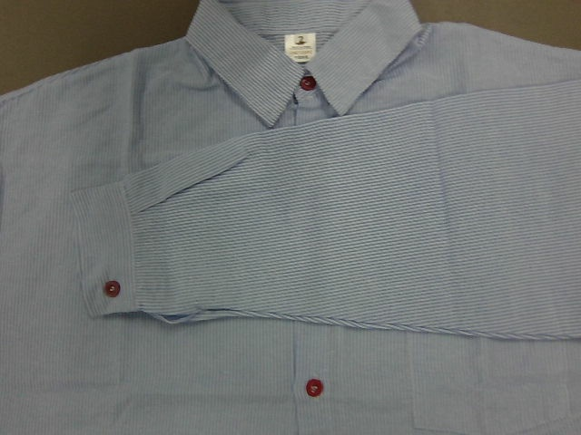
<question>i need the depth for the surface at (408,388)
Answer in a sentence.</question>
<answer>It's roughly 310 millimeters from the lens.</answer>
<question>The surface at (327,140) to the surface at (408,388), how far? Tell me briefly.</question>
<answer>Straight line: 198 millimeters.</answer>
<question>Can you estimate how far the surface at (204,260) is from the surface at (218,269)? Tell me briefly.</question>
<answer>Estimated: 13 millimeters.</answer>
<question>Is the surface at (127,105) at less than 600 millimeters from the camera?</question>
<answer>Yes</answer>
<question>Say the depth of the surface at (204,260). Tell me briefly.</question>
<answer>Around 329 millimeters.</answer>
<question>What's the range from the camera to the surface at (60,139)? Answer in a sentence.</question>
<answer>The surface at (60,139) sits about 350 millimeters away.</answer>
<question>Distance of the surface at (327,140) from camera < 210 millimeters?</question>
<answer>No</answer>
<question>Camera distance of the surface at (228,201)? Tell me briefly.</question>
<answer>Estimated at 335 millimeters.</answer>
